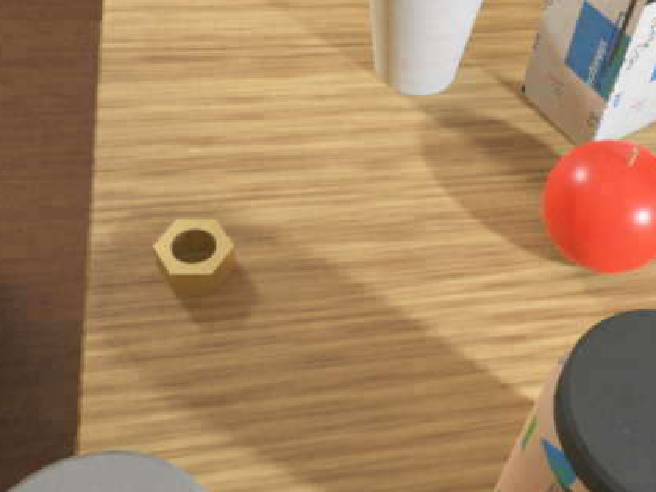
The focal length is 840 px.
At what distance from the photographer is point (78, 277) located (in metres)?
1.19

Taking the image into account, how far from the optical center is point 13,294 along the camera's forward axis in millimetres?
1175

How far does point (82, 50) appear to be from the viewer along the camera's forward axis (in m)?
1.47

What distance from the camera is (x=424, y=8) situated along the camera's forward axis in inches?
17.41

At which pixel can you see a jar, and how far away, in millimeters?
(638, 464), 240 millimeters

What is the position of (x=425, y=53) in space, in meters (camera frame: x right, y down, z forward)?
(0.056, -0.110, 0.472)

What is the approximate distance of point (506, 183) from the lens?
46.4 centimetres

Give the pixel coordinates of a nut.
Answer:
(191, 241)

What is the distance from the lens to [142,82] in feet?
1.65

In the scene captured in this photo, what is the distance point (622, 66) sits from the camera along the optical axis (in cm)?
42.4

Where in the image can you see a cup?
(424, 17)

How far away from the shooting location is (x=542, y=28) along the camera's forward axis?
0.47m
